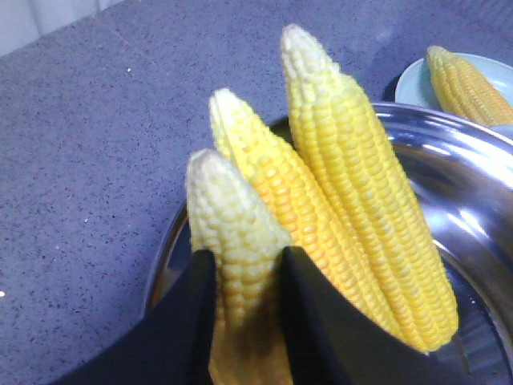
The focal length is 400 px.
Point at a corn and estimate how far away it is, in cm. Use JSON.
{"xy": [339, 135], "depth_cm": 17.9}
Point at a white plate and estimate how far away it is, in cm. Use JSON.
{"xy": [414, 90], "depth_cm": 42.7}
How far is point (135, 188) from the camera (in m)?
0.335
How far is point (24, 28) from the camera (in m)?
0.396
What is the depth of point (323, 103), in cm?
17.7
